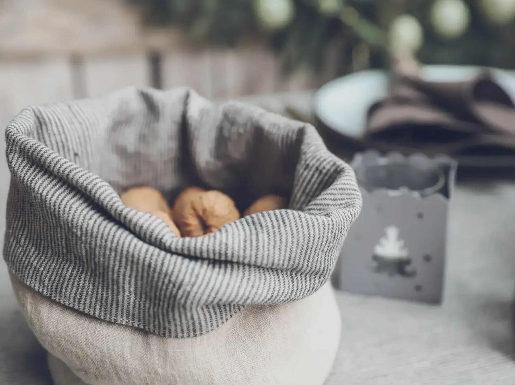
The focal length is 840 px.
distance camera the walnut near (x=203, y=211)
Measure in meters.

approx. 0.479m

Width of the walnut near (x=203, y=211) please. Measure in meters.

approx. 0.037m

